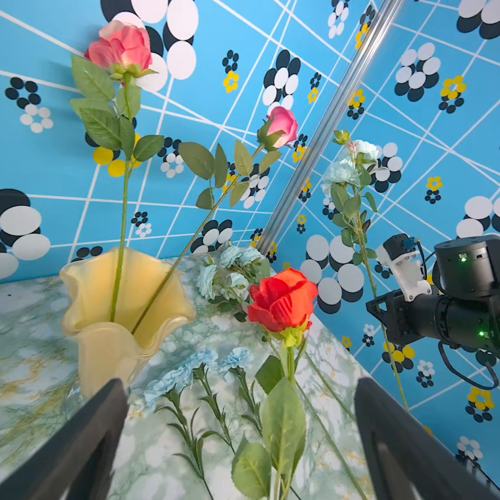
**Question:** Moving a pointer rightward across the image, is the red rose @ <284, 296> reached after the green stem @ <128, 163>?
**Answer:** Yes

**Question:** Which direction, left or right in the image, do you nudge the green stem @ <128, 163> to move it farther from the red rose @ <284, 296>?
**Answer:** Left

